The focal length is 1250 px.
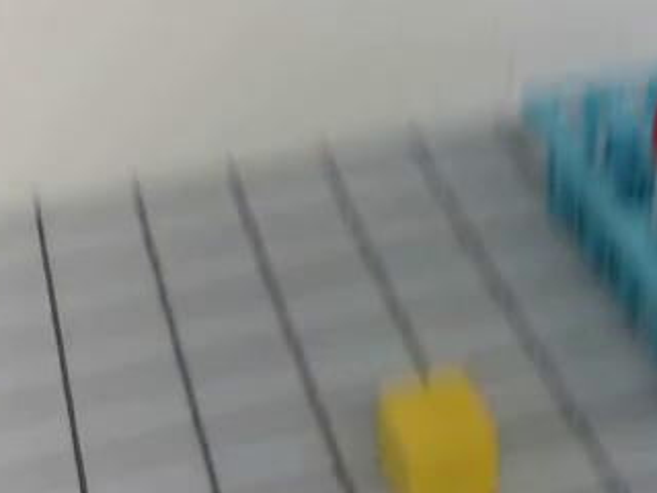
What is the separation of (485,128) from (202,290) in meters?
0.207

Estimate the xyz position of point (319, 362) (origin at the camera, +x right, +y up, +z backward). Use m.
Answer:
(-0.004, -0.052, -0.559)

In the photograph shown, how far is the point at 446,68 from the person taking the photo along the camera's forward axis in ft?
2.217

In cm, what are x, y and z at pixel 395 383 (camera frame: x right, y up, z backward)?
(2.9, -6.0, -54.6)

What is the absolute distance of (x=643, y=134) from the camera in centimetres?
61.0

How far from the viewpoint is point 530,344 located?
1.843ft

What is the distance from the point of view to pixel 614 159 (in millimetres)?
598

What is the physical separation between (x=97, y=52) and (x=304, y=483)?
0.252 meters

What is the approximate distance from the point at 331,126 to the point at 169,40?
10.1 centimetres

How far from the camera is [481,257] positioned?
0.617 metres

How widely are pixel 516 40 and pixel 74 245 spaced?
256 mm

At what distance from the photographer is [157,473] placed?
0.509 m

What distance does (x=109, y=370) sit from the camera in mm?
561

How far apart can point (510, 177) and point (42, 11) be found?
0.253m

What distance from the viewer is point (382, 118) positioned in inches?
26.99

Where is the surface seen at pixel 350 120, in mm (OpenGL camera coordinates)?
(12, 68, -682)

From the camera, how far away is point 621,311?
57.9 centimetres

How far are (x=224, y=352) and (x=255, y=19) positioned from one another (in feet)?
0.575
